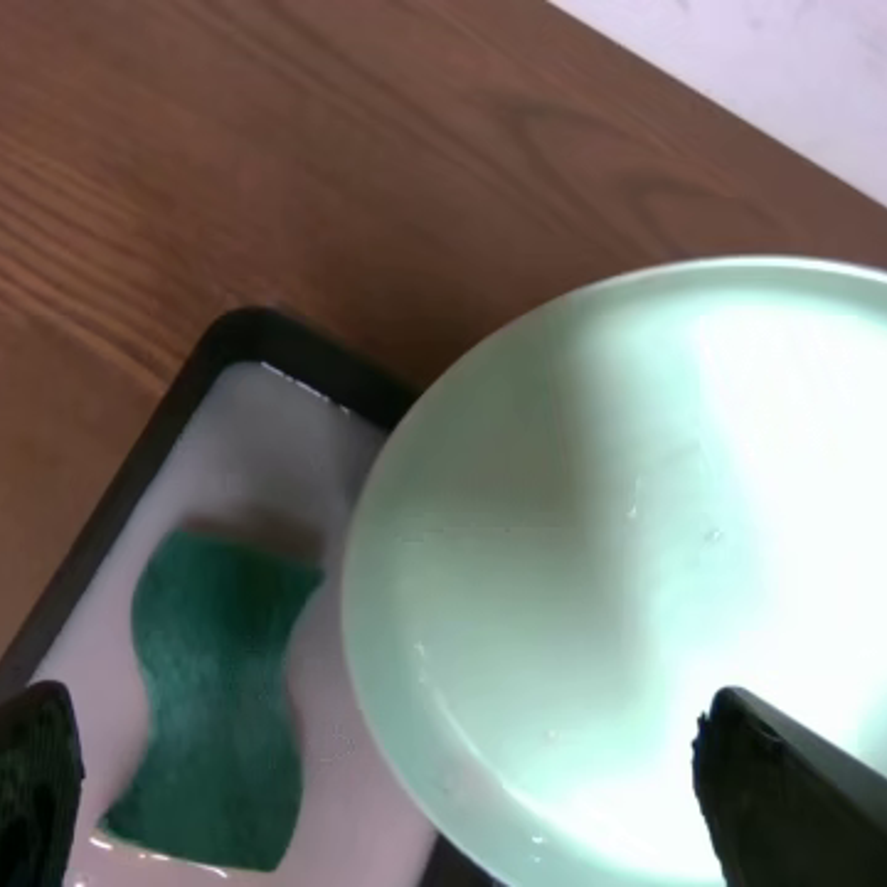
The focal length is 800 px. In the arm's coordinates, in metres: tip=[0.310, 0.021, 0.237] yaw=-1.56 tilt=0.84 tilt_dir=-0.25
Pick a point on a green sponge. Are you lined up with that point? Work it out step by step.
Green sponge: pixel (213, 799)
Spot straight below the gripper: (214, 730)
Gap right in the picture ≈ 0.001 m
Gap up in the picture ≈ -0.023 m
Picture right, in the arm's axes = (cos(yaw), sin(yaw)) = (cos(-1.56), sin(-1.56)) = (0.011, -1.000)
Picture up, in the arm's axes = (-sin(yaw), cos(yaw)) = (1.000, 0.011)
Move = gap right × picture right + gap up × picture up = 0.001 × (0.011, -1.000) + (-0.023) × (1.000, 0.011) = (-0.023, -0.001) m
New position = tip + move = (0.310, 0.021) + (-0.023, -0.001) = (0.287, 0.020) m
Length of the move = √((-0.023)² + (-0.001)²) = 0.023 m
Lined up (within 0.02 m)? 0.023 ≥ 0.02, so no
